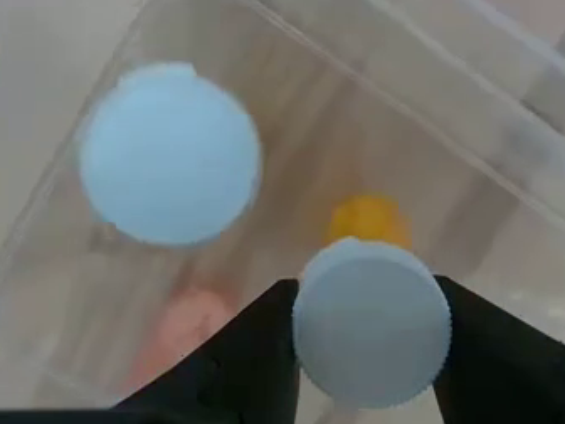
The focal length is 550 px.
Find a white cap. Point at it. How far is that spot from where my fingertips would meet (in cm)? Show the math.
Where the fingertips would meet: pixel (359, 303), depth: about 11.0 cm
White cap: pixel (369, 305), depth: about 8.5 cm
Forward = object depth - fingertip depth = 8.5 - 11.0 = -2.5 cm
Right of the fingertips: about -0.1 cm
Down from the fingertips: about -0.4 cm
Distance = sqrt(forward^2 + right^2 + down^2) = sqrt((-2.5)^2 + (-0.1)^2 + (-0.4)^2) = 2.5 cm
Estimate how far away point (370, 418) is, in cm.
17.1
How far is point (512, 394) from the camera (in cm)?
6.6
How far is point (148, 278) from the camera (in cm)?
15.4
